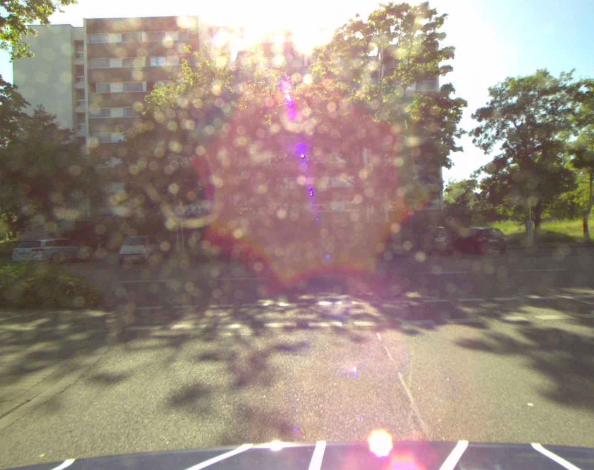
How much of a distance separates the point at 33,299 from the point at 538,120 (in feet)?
114

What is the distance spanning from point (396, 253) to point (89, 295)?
1497cm

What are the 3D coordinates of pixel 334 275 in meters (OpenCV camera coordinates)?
(1.32, 1.37, 14.17)

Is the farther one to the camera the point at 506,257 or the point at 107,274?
the point at 506,257

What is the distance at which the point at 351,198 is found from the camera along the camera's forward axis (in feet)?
163

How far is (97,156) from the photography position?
155 ft

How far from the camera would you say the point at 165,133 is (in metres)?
18.7

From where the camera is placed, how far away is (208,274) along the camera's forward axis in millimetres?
15859

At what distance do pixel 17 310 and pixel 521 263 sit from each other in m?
16.4

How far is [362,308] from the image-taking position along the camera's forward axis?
839 centimetres

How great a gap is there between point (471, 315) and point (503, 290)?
10.9 feet

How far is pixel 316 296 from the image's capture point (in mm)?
9999

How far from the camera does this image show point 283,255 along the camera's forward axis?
2446 cm

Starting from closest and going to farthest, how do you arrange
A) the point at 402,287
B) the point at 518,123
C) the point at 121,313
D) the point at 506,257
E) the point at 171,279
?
the point at 121,313, the point at 402,287, the point at 171,279, the point at 506,257, the point at 518,123

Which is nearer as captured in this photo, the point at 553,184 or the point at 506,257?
the point at 506,257

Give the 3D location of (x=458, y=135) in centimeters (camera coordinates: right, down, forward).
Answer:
(889, -540, 2235)

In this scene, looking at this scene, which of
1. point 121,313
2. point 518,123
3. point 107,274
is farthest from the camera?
point 518,123

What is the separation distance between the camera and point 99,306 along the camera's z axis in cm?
918

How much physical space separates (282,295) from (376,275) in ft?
14.9

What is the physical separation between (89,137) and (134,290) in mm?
44878

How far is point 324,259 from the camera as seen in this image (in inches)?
825

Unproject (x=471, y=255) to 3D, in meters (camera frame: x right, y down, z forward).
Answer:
(9.41, 1.07, 21.85)
